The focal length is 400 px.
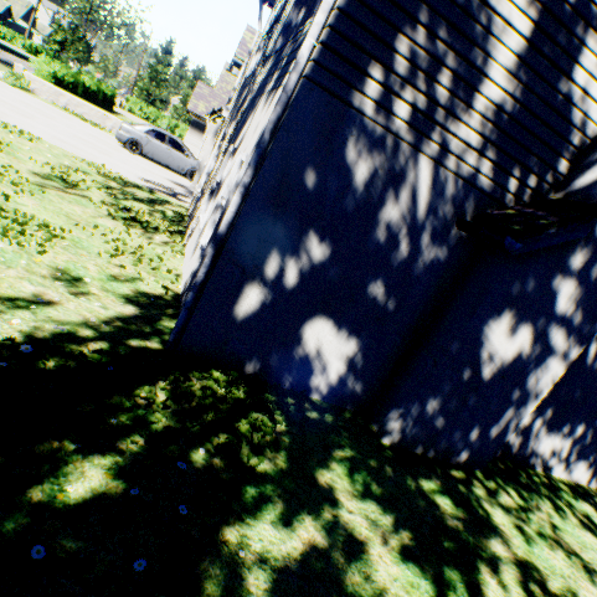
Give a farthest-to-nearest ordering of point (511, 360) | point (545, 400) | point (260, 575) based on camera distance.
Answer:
1. point (545, 400)
2. point (511, 360)
3. point (260, 575)

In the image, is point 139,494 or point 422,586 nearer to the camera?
point 139,494

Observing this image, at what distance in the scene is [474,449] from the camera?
6171 millimetres

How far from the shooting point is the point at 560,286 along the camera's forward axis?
5.25 m

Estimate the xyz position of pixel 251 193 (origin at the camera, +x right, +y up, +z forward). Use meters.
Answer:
(-0.54, 1.18, 4.47)

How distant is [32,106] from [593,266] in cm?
2103

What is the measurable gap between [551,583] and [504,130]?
5317 millimetres

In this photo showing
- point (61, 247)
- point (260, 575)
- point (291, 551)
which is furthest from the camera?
point (61, 247)

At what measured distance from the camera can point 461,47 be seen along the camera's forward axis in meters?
4.40

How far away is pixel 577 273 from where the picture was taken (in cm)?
524

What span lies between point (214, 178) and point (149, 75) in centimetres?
6754

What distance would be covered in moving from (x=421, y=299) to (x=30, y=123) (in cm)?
1482

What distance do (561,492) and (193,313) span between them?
24.1ft

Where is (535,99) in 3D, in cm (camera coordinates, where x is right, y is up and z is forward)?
(277, 232, 483)

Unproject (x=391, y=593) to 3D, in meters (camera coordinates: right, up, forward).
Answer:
(0.78, -2.51, 3.35)

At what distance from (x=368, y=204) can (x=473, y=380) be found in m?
2.86

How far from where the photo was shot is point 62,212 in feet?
24.5

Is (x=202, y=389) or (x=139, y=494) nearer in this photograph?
(x=139, y=494)

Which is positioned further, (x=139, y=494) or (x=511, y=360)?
(x=511, y=360)

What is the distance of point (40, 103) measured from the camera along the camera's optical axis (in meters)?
18.9

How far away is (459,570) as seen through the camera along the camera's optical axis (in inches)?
160

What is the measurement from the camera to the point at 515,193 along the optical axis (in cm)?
526

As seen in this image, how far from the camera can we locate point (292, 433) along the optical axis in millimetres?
4726
